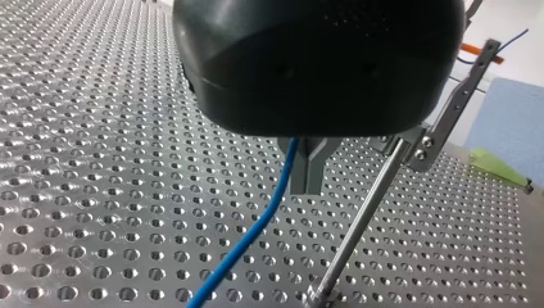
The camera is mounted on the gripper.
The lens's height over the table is 6.8 in.
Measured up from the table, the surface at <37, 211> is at 0.0 in.
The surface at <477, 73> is 6.1 in above the table.
